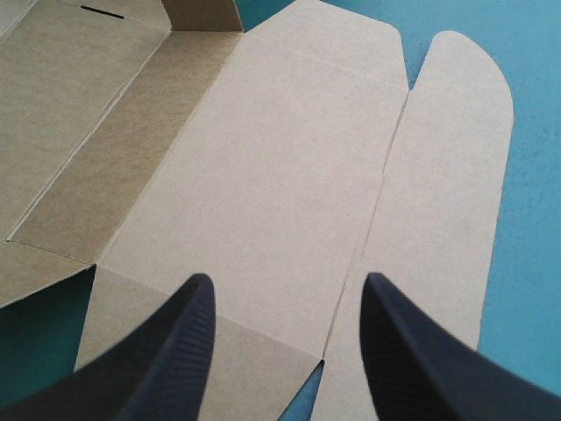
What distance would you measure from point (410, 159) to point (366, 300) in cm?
30.9

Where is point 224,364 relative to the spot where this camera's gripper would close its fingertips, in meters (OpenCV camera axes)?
(-0.040, 0.090, 0.184)

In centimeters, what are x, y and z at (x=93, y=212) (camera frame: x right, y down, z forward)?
(-15.8, 1.9, 37.0)

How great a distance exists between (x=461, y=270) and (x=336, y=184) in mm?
122

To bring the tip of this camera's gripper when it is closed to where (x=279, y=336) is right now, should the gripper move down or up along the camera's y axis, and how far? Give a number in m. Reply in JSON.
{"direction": "down", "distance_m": 0.074}

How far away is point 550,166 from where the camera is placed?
39.3 centimetres

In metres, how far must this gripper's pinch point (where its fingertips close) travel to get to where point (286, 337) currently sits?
0.207

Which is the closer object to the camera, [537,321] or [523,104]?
[537,321]

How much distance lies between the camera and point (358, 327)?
0.319 meters

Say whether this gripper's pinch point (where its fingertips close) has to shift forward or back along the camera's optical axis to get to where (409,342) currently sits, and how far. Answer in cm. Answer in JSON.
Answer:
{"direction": "back", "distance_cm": 3.9}

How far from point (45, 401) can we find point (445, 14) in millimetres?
544

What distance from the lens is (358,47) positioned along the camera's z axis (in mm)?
476

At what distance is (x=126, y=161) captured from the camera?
0.398 metres

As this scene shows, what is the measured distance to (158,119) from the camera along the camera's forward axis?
1.388 ft

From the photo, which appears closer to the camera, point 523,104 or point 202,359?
point 202,359

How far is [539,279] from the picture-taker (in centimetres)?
34.0

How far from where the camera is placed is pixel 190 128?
16.37 inches

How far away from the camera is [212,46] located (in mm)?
474

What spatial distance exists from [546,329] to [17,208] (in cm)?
43.6

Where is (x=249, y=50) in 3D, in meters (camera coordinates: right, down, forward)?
(-0.033, -0.152, 0.473)

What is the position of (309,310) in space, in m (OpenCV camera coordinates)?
(0.023, 0.090, 0.325)

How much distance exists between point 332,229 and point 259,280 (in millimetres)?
74

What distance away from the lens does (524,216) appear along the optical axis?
36.8 cm

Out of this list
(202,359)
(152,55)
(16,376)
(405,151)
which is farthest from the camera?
(152,55)

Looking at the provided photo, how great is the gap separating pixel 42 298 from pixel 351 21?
41.4cm

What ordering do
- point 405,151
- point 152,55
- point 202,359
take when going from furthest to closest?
point 152,55 > point 405,151 > point 202,359

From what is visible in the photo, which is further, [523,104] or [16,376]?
[523,104]
